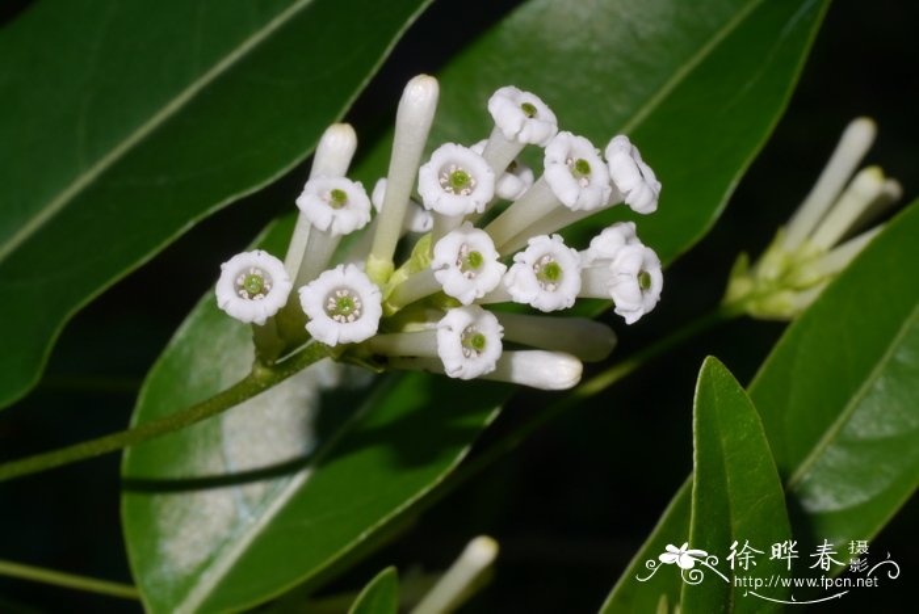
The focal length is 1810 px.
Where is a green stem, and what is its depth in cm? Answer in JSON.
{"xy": [586, 392], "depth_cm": 22.3}
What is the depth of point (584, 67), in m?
0.219
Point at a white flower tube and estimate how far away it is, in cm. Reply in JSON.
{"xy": [403, 169], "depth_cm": 17.7}
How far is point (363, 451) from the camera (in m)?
0.211
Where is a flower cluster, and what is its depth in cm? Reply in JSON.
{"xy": [457, 252], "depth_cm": 17.0}
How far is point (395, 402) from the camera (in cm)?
21.3
